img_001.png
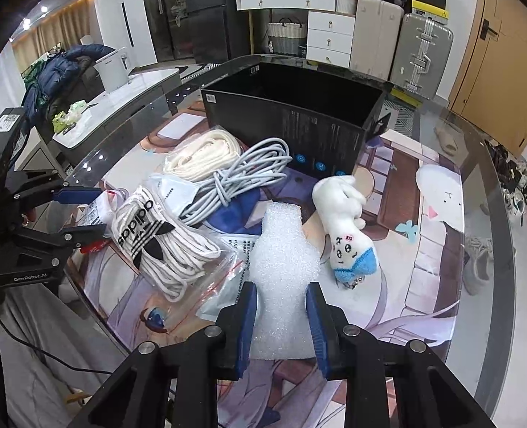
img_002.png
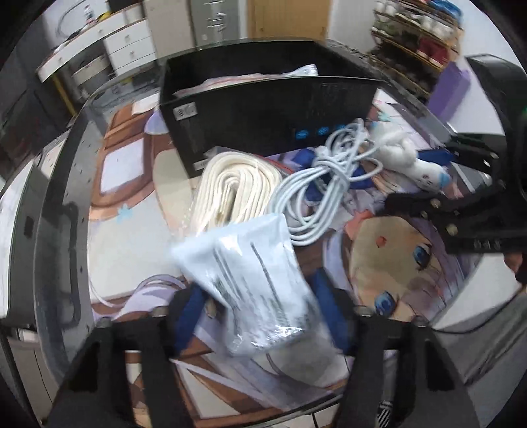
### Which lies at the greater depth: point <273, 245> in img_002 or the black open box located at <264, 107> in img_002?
the black open box located at <264, 107> in img_002

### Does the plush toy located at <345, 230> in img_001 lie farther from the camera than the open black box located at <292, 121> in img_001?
no

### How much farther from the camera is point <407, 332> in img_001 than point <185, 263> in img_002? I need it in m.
0.034 m

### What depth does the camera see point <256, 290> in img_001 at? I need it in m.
0.112 m

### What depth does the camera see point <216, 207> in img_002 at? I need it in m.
0.120 m

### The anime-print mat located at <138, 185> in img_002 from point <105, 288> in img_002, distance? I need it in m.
0.095 m

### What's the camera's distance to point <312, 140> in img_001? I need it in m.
0.187 m

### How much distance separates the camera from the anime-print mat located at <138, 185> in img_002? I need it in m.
0.158 m

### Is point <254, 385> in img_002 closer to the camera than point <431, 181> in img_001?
yes

